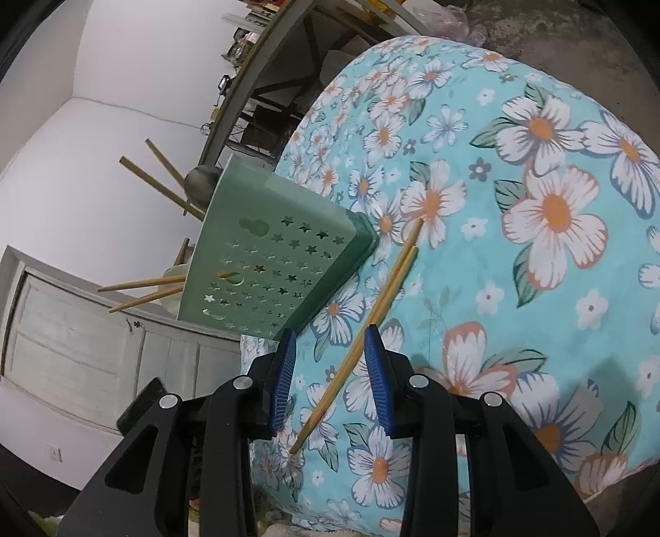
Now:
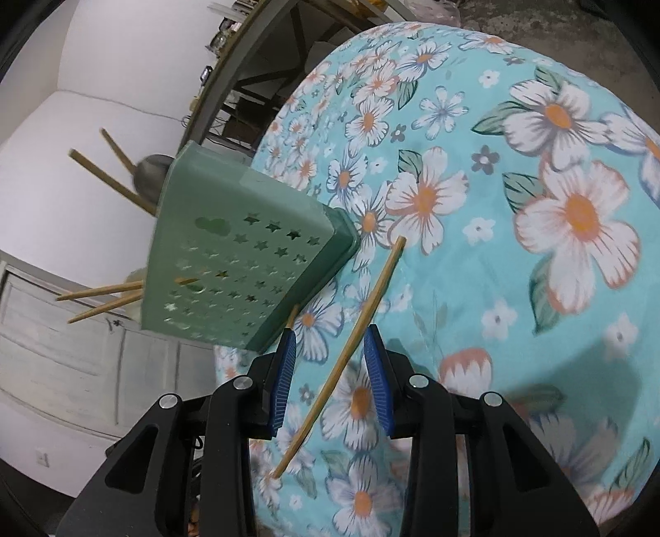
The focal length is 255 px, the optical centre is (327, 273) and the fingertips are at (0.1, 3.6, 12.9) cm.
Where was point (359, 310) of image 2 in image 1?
[378, 298]
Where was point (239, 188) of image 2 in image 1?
[276, 196]
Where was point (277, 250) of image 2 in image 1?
[308, 247]
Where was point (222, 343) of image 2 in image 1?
[253, 333]
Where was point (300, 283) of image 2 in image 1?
[327, 277]
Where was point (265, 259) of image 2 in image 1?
[297, 255]
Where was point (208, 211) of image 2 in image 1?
[250, 214]
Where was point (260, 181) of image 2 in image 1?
[293, 189]
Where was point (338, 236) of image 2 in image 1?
[359, 236]
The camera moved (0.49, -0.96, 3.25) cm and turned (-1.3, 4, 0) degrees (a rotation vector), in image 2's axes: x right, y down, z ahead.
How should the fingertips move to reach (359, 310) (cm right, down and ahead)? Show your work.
In image 1: (378, 298)
Lens distortion: small
Without the rotation = (378, 298) rotated by (1.3, -4, 0) degrees = (360, 292)
Disparity in y = 292 - 310 = -18 px
Pixels from centre = 292 - 273 = 19 px
Depth = (focal length · move down - pixels from centre · move ahead) / disparity = (255 · (-0.96) - 19 · 3.25) / (-18) = (-244.8 - 61.75) / (-18) = -306.55 / (-18) = 17.0 cm
Right of the camera = (x - centre x) · depth / focal length = (359 - 327) · 17.0 / 255 = 2.1 cm
Down from the camera = (y - centre y) · depth / focal length = (310 - 273) · 17.0 / 255 = 2.5 cm
Offset = (right, down, depth) - fingertips = (2.1, 2.5, 17.0) - (0.1, 3.6, 12.9) = (2.0, -1.1, 4.1) cm
Between the fingers? no
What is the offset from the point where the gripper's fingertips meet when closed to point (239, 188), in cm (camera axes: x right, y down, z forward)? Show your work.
In image 1: (276, 196)
Lens distortion: too large to triangulate
Depth ≈ 14.3 cm
Right of the camera ≈ -5.4 cm
Down from the camera ≈ -5.1 cm
Offset = (right, down, depth) - fingertips = (-5.4, -5.1, 14.3) - (0.1, 3.6, 12.9) = (-5.5, -8.7, 1.4) cm
Between the fingers? no
